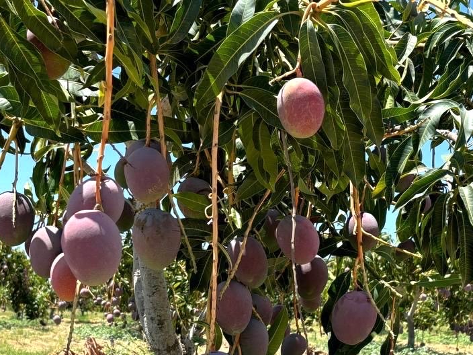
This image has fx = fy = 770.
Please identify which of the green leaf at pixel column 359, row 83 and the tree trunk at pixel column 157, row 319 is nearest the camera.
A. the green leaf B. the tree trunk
A
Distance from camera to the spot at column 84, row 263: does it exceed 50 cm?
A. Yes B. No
A
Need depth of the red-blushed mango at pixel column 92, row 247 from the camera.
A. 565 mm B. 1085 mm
B
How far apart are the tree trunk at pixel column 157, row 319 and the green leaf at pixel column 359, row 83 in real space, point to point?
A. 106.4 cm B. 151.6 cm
B
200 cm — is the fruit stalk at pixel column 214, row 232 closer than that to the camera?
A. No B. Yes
B
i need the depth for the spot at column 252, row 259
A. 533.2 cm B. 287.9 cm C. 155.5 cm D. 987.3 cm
C
